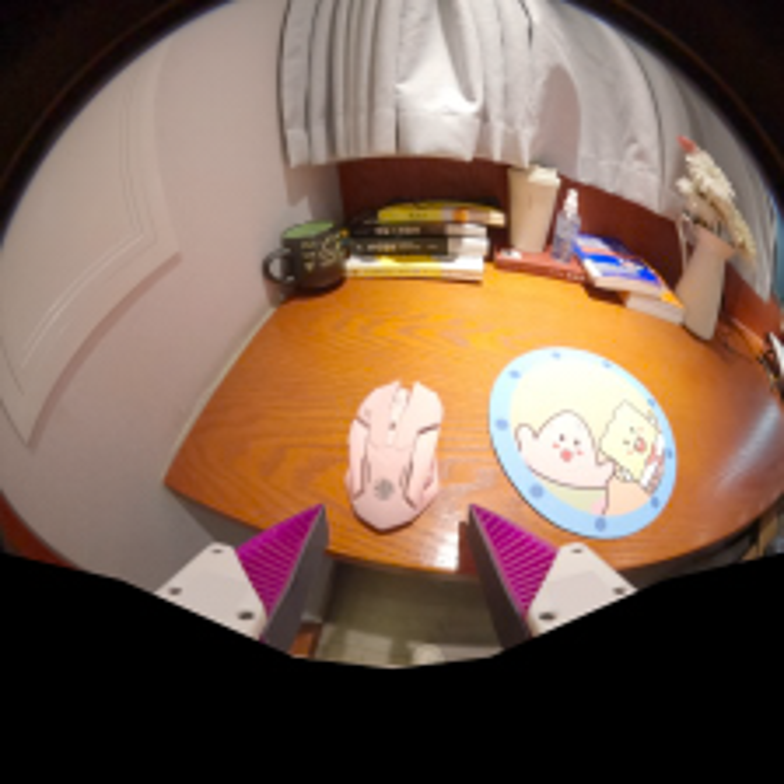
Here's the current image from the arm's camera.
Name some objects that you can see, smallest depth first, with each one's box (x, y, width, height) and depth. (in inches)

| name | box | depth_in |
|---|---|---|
| pink computer mouse | [346, 382, 98, 150] | 8.3 |
| round cartoon mouse pad | [490, 346, 186, 193] | 9.5 |
| beige cup | [508, 164, 52, 88] | 14.4 |
| black mug | [262, 220, 88, 70] | 14.7 |
| clear spray bottle | [553, 189, 28, 73] | 14.8 |
| book | [574, 234, 88, 60] | 15.2 |
| book | [374, 200, 134, 28] | 16.6 |
| book | [343, 256, 140, 24] | 16.6 |
| book | [494, 248, 94, 36] | 16.9 |
| book | [350, 220, 136, 18] | 17.6 |
| book | [346, 234, 144, 22] | 17.8 |

